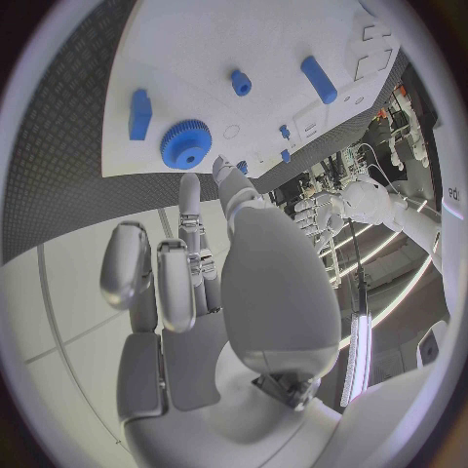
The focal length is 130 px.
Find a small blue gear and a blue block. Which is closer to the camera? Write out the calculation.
Small blue gear: at (187, 141), depth ≈ 11.9 cm
Blue block: at (140, 107), depth ≈ 5.9 cm
Compare the depths: 5.9 < 11.9
Closer: blue block
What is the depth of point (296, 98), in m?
0.13
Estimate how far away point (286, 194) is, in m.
1.58
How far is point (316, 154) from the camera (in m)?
0.41
